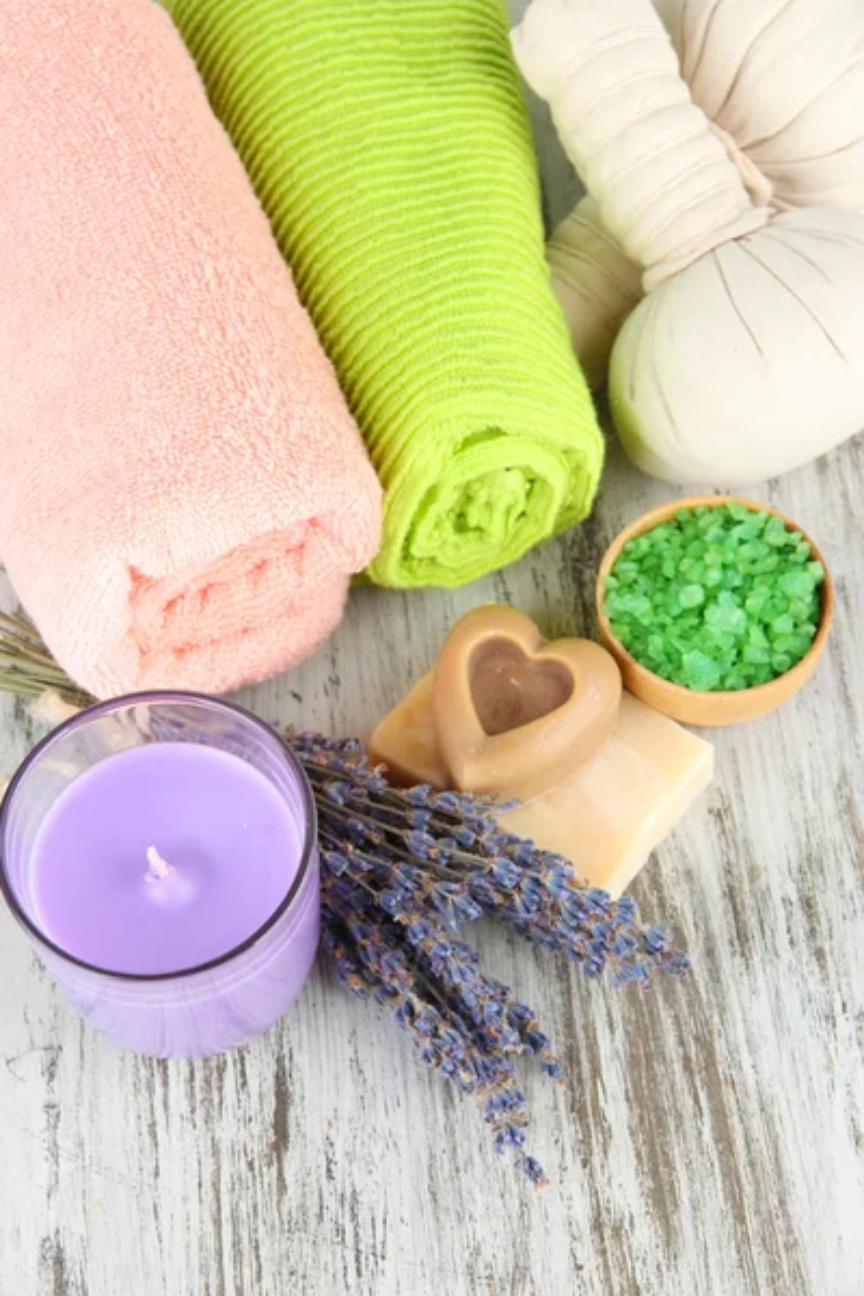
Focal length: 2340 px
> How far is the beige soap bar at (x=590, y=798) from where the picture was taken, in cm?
Approximately 61 centimeters
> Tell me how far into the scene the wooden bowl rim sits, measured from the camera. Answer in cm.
Approximately 63 centimeters
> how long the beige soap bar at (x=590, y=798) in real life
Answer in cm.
Approximately 8 centimeters
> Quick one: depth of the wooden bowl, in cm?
Approximately 61 centimeters
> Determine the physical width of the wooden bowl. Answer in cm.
Approximately 6 centimeters
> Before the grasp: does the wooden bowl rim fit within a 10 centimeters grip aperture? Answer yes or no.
Yes
